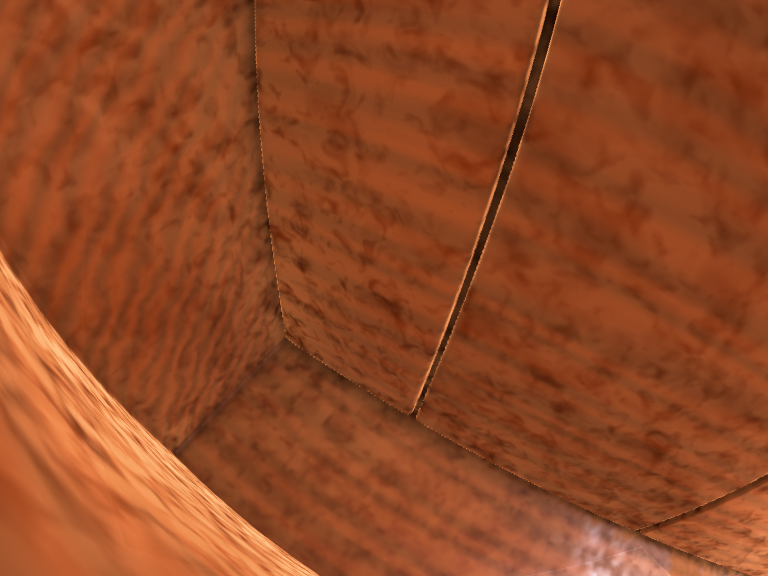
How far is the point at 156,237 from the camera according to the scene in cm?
37.5

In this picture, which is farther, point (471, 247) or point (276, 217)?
point (276, 217)

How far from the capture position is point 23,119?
183 millimetres

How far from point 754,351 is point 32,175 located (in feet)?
2.155

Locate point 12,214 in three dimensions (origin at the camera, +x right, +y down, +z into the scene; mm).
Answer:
(-313, -62, 208)

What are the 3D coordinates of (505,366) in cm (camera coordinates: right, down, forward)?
(14.7, 9.5, 43.8)

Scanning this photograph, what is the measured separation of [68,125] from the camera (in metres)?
0.224

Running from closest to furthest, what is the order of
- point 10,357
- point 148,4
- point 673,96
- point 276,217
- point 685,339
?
1. point 10,357
2. point 673,96
3. point 148,4
4. point 685,339
5. point 276,217

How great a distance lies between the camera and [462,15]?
229 mm

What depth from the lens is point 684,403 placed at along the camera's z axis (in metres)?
0.312

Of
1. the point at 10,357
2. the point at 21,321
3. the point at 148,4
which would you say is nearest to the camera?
the point at 10,357

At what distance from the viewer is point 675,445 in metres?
0.349

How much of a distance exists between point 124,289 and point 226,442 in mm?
366

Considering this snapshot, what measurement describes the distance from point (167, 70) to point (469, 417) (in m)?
0.593

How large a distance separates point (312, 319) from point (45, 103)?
501mm

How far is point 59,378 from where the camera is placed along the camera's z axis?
0.141 m

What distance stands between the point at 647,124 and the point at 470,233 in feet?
0.626

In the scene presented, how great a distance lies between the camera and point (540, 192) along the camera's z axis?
28.8 cm

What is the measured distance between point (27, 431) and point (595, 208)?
0.341 m

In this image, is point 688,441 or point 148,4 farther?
point 688,441

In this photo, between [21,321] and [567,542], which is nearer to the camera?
[21,321]

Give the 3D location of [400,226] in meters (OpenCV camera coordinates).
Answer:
(0.017, -0.065, 0.397)

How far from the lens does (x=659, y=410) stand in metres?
0.338
